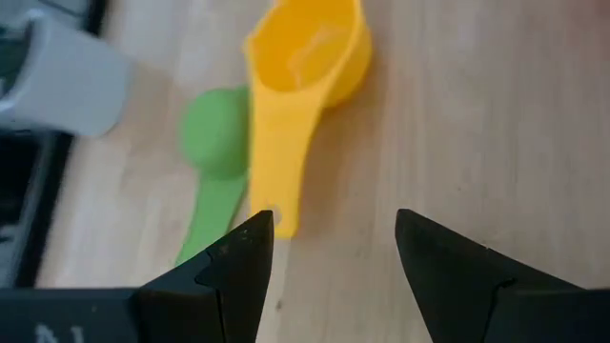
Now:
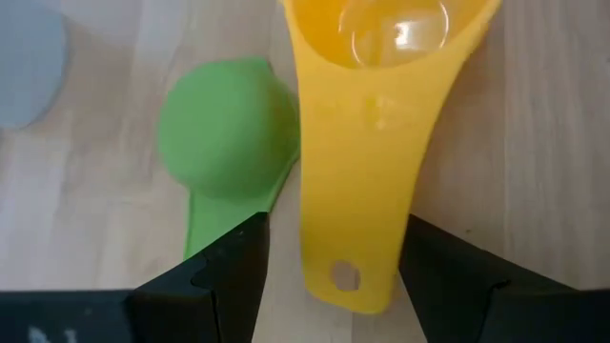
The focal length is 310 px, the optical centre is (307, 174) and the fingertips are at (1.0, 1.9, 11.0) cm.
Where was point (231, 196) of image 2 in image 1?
[221, 176]
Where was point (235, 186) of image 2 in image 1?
[222, 168]
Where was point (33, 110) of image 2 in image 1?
[108, 123]
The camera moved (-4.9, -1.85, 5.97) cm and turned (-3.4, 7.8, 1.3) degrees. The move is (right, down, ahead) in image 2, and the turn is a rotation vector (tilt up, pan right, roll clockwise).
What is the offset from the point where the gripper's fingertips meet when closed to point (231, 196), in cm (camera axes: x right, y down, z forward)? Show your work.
In image 1: (221, 176)
Lens distortion: small
Without the rotation = (221, 176) rotated by (3.4, -7.8, -1.3) degrees = (173, 160)
Parallax in x = 173 - 231 = -58 px
Pixels from centre = 173 - 307 = -134 px
Depth = (focal length × move right - pixels from centre × move ahead) / parallax = (310 × (-4.9) - (-134) × 5.97) / (-58) = (-1519 - (-799.98)) / (-58) = -719.02 / (-58) = 12.4 cm
Right of the camera = (x - centre x) × depth / focal length = (231 - 307) × 12.4 / 310 = -3.0 cm
Down from the camera = (y - centre y) × depth / focal length = (196 - 174) × 12.4 / 310 = 0.9 cm
From the fingertips = (right, down, depth) - fingertips = (-3.0, 0.9, 12.4) - (1.0, 1.9, 11.0) = (-4.0, -1.0, 1.4) cm
Would closing now pinch that exact spot? no
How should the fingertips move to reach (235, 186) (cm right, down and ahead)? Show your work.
In image 1: (222, 168)
Lens distortion: small
Without the rotation = (222, 168) rotated by (3.4, -7.8, -1.3) degrees = (174, 151)
Parallax in x = 174 - 235 = -61 px
Pixels from centre = 174 - 307 = -133 px
Depth = (focal length × move right - pixels from centre × move ahead) / parallax = (310 × (-4.9) - (-133) × 5.97) / (-61) = (-1519 - (-794.01)) / (-61) = -724.99 / (-61) = 11.9 cm
Right of the camera = (x - centre x) × depth / focal length = (235 - 307) × 11.9 / 310 = -2.8 cm
Down from the camera = (y - centre y) × depth / focal length = (186 - 174) × 11.9 / 310 = 0.5 cm
From the fingertips = (right, down, depth) - fingertips = (-2.8, 0.5, 11.9) - (1.0, 1.9, 11.0) = (-3.8, -1.4, 0.9) cm
Would closing now pinch that exact spot? maybe
